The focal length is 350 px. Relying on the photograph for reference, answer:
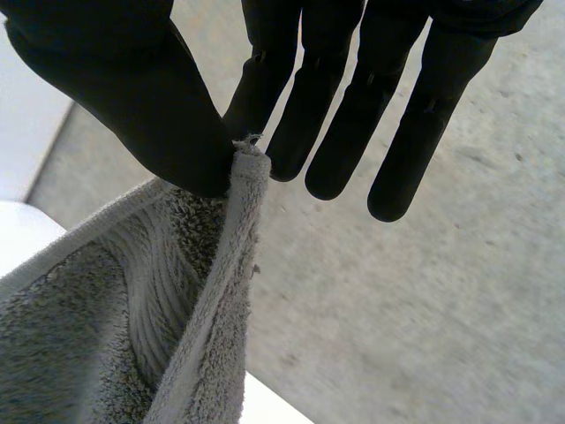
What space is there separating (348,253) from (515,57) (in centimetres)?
44.7

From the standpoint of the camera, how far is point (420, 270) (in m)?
0.613

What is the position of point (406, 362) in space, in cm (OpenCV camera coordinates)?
(22.3, 26.9, 60.7)

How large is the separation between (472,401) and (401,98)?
541 millimetres

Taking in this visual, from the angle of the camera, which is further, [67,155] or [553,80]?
[67,155]

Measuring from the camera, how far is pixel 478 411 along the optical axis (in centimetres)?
56.8

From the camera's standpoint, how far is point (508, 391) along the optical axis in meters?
0.558

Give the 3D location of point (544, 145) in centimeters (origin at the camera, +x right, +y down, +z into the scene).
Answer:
(44.1, -10.6, 57.3)

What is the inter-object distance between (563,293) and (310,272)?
0.411 meters

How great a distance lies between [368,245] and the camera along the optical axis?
64.3 cm

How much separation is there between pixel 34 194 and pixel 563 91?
1.161 meters

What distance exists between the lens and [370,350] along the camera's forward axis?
626 mm

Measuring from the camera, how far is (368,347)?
62.7cm

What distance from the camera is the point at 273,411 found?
610mm

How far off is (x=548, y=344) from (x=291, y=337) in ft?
1.389

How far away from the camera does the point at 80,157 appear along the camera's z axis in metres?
0.862

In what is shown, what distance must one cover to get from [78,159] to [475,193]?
88.8cm

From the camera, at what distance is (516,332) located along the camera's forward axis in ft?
1.843

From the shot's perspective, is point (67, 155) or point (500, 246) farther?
point (67, 155)

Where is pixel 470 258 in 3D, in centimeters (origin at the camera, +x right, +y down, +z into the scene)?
(32.6, 8.4, 59.1)
